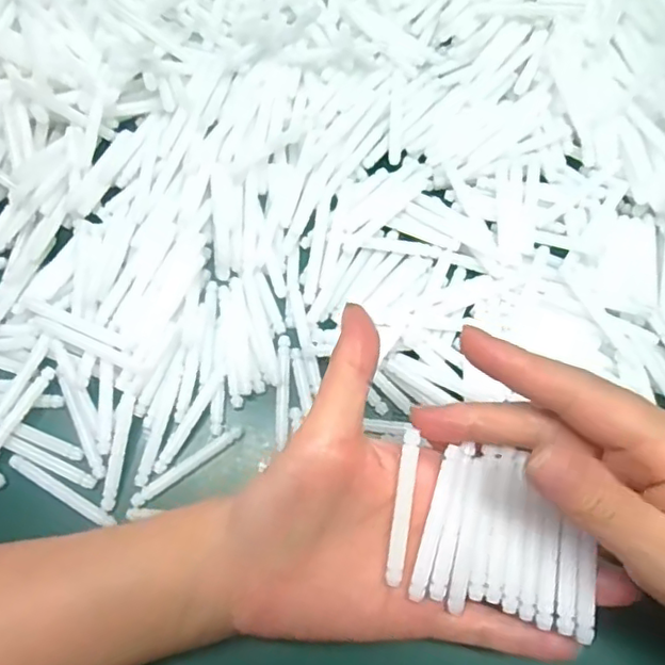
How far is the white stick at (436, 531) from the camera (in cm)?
23.7
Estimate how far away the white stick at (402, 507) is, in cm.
23.7
